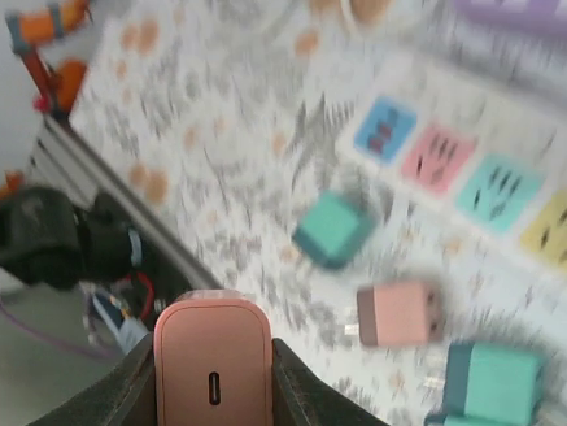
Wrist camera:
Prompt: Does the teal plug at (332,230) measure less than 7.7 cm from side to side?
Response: Yes.

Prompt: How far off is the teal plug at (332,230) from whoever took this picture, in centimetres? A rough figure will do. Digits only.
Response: 36

